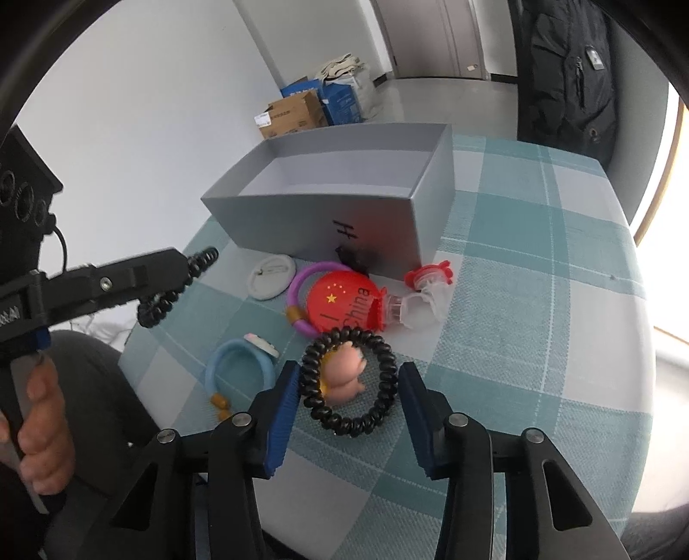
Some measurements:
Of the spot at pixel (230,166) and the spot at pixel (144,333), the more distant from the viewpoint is the spot at pixel (230,166).
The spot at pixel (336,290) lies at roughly 14.7 cm from the camera.
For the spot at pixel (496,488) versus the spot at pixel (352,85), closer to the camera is the spot at pixel (496,488).
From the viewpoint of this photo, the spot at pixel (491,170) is 19.5 cm away.
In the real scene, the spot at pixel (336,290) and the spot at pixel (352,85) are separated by 148.1 cm, point to point.
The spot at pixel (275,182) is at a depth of 25.2 cm.
